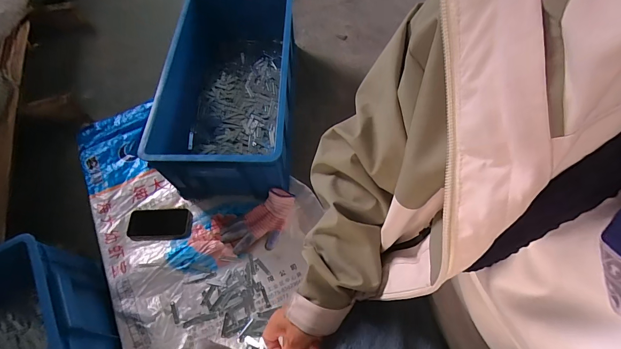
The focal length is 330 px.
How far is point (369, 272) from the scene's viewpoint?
0.335 meters

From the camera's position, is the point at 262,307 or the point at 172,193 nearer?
the point at 262,307

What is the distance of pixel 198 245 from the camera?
783 millimetres

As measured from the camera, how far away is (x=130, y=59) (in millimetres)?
1044

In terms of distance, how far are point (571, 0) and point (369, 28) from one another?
1038 mm

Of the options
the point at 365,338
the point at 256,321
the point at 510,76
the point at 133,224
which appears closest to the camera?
the point at 510,76

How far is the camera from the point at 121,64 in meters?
1.043

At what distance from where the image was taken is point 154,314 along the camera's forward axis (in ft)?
2.351

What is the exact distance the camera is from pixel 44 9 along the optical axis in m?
1.108

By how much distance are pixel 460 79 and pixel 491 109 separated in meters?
0.024

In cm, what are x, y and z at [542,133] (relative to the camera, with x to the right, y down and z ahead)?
(10.4, -1.8, 14.6)

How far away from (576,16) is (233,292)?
2.457 feet

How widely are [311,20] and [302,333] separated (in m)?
1.063

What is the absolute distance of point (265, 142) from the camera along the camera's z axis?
884mm

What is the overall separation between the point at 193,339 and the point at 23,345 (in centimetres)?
34.4

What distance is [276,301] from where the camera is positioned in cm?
72.7

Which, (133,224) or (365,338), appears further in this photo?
(133,224)

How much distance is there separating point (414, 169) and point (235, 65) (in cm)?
88.0

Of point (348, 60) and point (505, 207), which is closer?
point (505, 207)

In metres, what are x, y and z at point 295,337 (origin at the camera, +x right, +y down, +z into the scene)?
(-0.016, 0.173, 0.345)

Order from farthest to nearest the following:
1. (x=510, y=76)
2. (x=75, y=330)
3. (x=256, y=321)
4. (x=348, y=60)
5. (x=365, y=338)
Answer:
(x=348, y=60) > (x=256, y=321) > (x=75, y=330) > (x=365, y=338) > (x=510, y=76)

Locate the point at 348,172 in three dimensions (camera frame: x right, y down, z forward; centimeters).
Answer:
(4.1, -0.2, 34.7)

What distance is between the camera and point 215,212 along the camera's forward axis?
838 millimetres
